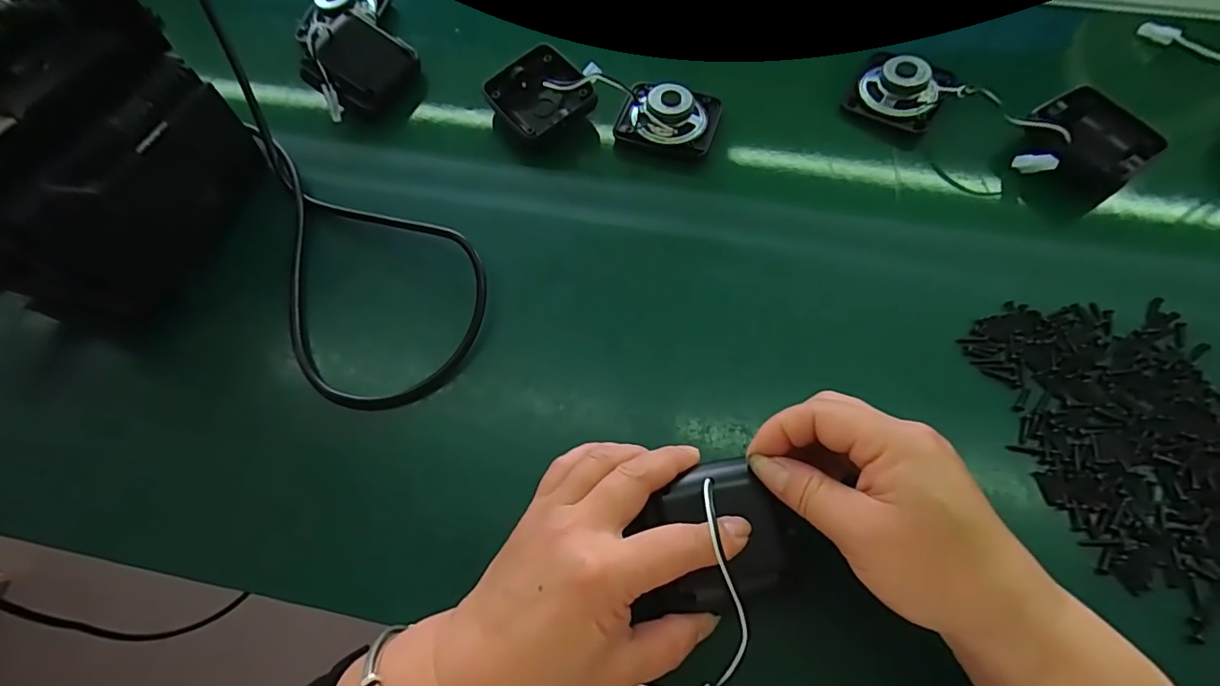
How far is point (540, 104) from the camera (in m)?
0.384
